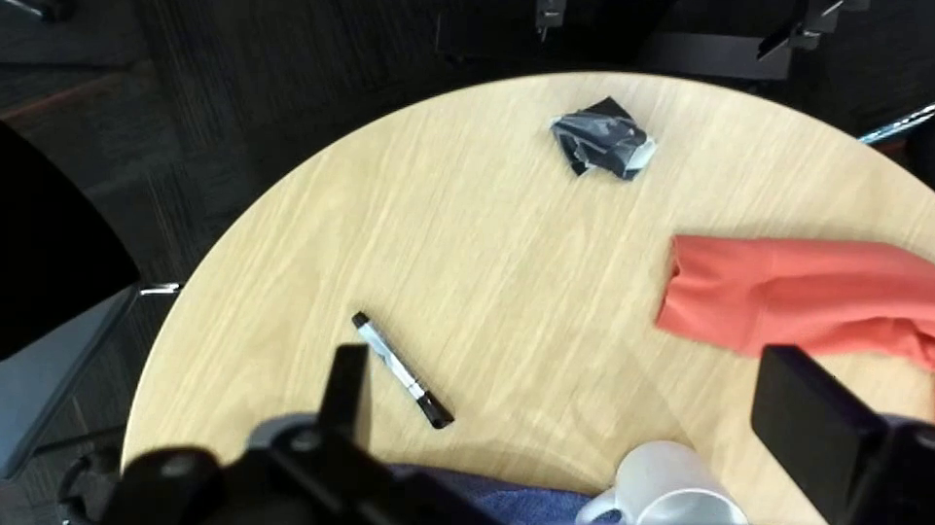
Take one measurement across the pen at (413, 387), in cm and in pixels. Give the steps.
True size: about 13.6 cm
Opposite edges: (353, 316), (446, 426)
Size in pixels = sqrt((446 - 353)^2 + (426 - 316)^2) = 144 px
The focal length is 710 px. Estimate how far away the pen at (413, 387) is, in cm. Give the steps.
Distance = focal length * true size / size in pixels = 710 * 13.6 / 144 = 67.1 cm
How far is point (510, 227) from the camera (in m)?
0.65
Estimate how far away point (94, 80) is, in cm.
137.3
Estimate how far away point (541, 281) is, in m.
0.66
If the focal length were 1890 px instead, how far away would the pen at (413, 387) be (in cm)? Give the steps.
Distance = focal length * true size / size in pixels = 1890 * 13.6 / 144 = 178.5 cm
